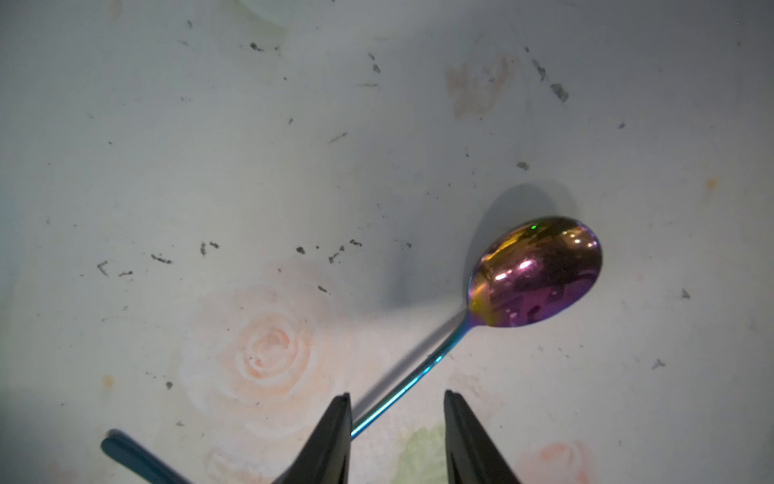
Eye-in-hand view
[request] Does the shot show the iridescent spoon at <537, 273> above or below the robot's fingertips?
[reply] above
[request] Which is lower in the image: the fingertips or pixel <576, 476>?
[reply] pixel <576, 476>
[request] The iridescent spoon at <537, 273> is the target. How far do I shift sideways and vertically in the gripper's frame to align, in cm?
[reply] right by 5.9 and up by 3.0
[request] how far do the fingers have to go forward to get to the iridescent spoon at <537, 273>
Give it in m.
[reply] 0.033
